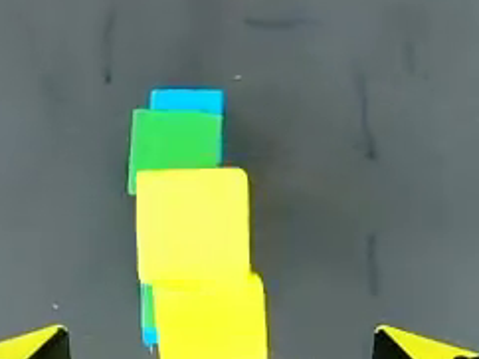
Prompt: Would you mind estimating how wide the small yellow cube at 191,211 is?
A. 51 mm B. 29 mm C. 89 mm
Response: B.

